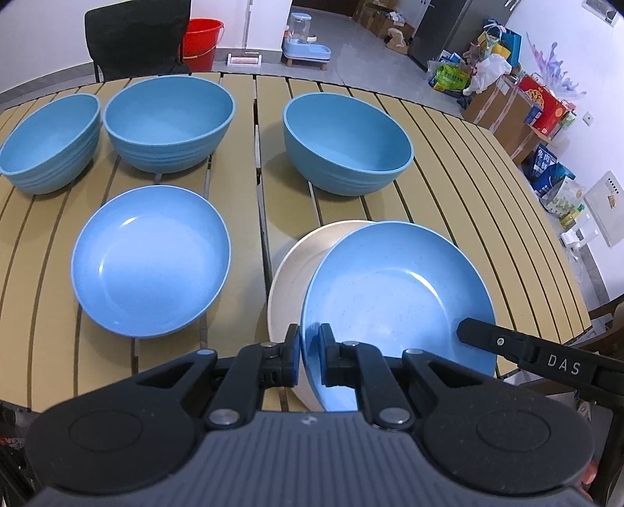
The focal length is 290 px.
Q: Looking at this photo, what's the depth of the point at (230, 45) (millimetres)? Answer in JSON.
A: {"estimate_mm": 1310}
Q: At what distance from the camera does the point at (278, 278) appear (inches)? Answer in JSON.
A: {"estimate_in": 8.9}
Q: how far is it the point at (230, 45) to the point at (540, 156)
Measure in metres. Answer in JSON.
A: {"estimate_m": 2.192}
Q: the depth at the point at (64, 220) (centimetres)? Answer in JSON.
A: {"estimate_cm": 23.0}
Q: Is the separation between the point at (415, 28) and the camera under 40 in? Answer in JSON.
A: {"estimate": false}
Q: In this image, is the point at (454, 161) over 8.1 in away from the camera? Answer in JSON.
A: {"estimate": true}
